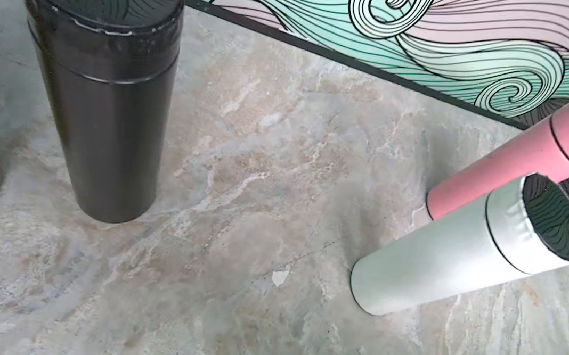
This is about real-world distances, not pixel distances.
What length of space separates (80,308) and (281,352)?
0.176m

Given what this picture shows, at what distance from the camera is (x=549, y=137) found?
13.10 inches

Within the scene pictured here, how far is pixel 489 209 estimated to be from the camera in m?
0.240

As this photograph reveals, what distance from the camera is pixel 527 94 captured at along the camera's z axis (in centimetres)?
64.8

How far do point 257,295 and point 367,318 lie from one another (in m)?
0.131

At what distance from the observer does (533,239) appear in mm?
211

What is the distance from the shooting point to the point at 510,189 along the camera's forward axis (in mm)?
231

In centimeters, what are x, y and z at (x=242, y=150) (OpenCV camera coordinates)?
(-4.5, -2.8, 42.3)

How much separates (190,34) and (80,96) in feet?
0.975

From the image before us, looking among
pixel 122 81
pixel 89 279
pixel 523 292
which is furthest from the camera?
pixel 523 292

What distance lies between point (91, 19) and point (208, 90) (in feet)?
0.932

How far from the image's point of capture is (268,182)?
0.418m

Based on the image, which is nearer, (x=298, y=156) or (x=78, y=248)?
(x=78, y=248)

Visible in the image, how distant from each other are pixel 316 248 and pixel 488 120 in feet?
1.504

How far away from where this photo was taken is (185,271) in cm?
34.9

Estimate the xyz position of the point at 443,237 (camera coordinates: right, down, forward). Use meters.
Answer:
(0.131, 0.047, 0.277)

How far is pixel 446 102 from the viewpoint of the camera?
64.0 cm

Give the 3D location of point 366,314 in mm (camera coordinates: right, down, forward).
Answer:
(95, 147, 394)

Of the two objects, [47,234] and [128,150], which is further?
[47,234]

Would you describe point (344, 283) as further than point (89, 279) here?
Yes

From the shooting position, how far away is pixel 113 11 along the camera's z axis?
16.3 cm

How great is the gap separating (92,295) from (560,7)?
683 mm

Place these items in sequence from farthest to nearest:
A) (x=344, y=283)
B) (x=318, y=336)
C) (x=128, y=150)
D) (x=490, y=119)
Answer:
(x=490, y=119), (x=344, y=283), (x=318, y=336), (x=128, y=150)
